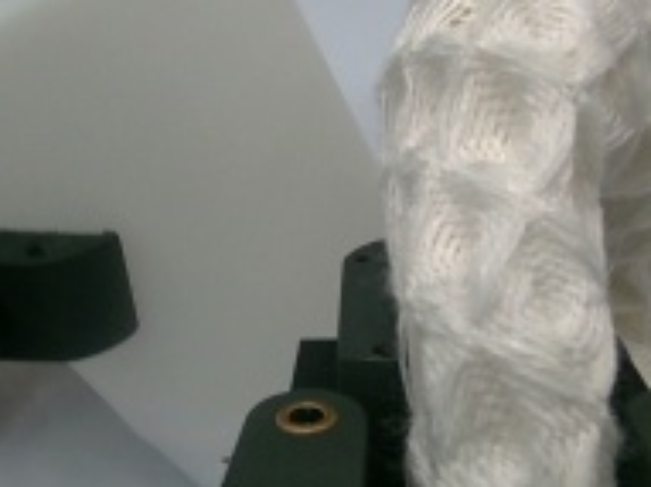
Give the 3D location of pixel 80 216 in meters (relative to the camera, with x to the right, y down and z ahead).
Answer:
(-0.042, -0.005, 0.131)

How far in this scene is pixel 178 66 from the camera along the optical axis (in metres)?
0.127

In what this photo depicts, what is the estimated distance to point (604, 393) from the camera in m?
0.066

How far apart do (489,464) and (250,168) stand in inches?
3.42

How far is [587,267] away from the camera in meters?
0.068

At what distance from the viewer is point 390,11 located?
35.2cm

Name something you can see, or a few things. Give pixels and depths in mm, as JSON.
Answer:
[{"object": "white waffle-weave cloth", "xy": [557, 246], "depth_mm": 67}]

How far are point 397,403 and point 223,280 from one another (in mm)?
70

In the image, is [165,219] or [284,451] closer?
[284,451]

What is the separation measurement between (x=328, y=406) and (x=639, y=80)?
0.049 metres

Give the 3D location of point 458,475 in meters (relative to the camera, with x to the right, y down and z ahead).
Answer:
(0.012, 0.021, 0.066)

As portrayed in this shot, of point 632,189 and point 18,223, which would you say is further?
point 18,223

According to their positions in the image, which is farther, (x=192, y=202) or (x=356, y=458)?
(x=192, y=202)

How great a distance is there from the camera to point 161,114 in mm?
129

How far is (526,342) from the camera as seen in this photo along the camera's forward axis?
0.213ft

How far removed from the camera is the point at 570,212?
6.8 centimetres

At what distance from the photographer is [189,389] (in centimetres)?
15.7
